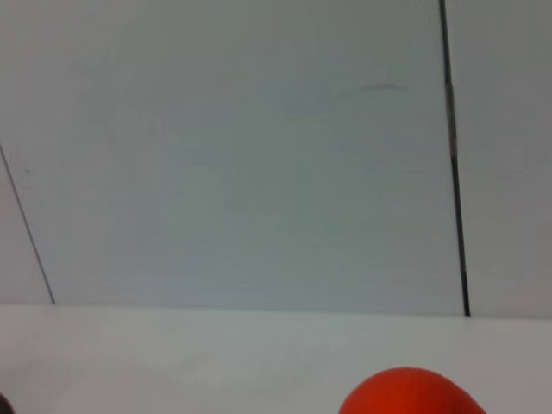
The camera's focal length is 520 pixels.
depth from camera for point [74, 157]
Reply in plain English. Along the camera's viewing axis, point [74, 157] is 59.1 cm out.
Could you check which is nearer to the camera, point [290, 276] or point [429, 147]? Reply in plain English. Of point [429, 147] and point [290, 276], the one nearer the lens is point [429, 147].
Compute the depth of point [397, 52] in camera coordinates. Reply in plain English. Point [397, 52] sits 43.5 cm from the camera.
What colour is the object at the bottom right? It is a bright orange-red.
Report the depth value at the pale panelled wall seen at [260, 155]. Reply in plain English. From the lens, the pale panelled wall seen at [260, 155] is about 51.2 cm away.
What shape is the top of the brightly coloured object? Its visible top is rounded, like a dome.
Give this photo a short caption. Red rounded object before pale panels
